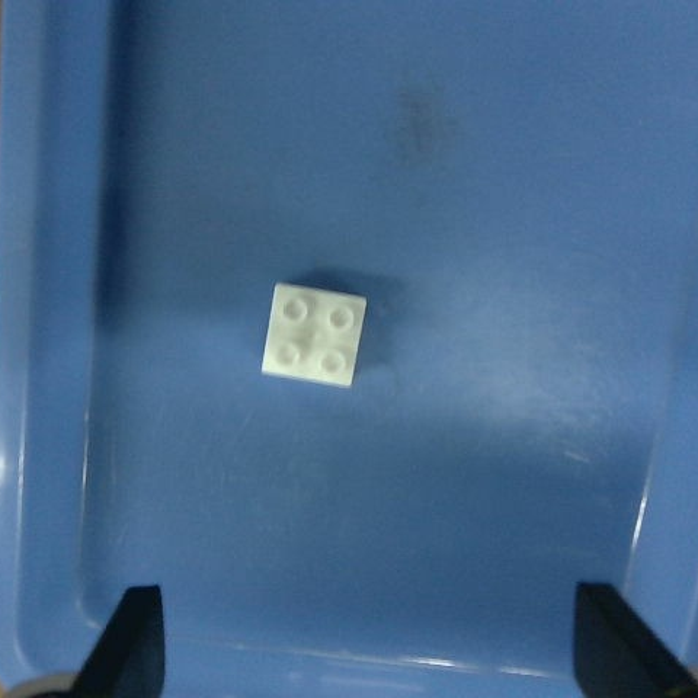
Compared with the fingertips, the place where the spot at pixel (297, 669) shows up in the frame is lower.
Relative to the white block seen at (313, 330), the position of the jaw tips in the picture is lower.
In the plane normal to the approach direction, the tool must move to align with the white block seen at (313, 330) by 1.5 centimetres to the left and 5.6 centimetres up.
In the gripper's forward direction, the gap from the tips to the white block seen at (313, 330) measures 8.5 centimetres.
